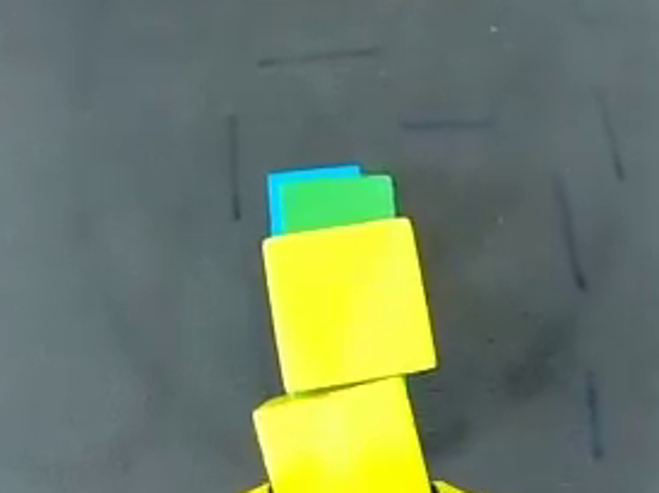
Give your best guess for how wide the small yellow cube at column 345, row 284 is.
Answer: 3.0 cm
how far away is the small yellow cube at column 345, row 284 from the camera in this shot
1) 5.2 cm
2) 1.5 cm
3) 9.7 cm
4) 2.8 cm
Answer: 3) 9.7 cm
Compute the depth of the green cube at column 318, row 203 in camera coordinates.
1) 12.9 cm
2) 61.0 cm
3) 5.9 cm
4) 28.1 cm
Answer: 1) 12.9 cm
